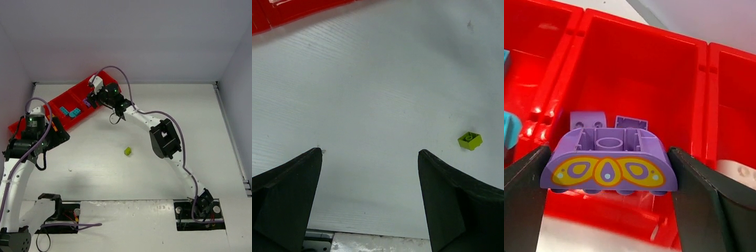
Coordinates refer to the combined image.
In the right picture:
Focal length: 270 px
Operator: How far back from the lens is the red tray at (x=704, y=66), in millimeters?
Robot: Roughly 242 mm
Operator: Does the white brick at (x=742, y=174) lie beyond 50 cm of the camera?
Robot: No
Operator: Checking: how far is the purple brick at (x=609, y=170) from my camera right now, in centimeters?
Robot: Roughly 10.7 cm
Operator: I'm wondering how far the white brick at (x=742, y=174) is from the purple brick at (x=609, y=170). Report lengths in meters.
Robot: Roughly 0.204 m
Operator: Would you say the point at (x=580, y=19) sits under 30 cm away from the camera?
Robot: Yes
